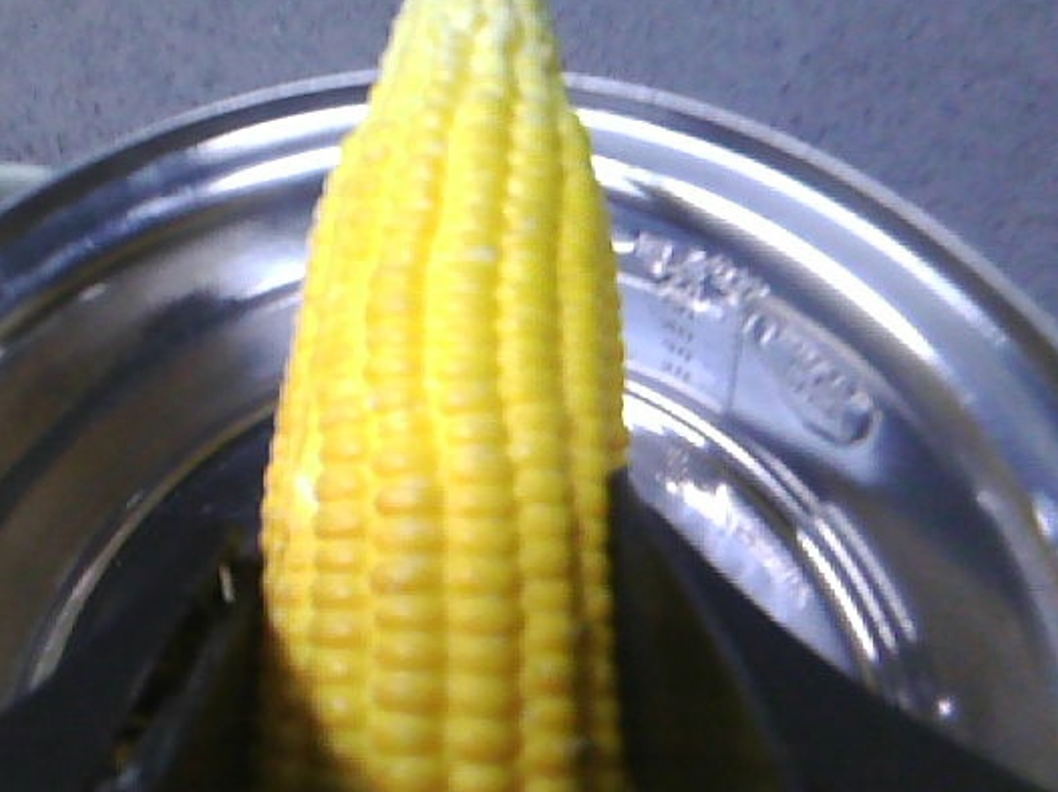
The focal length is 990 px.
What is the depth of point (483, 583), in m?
0.089
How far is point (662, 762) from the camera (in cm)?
6.7
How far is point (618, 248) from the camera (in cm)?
20.3
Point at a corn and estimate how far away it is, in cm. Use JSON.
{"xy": [437, 688], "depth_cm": 8.5}
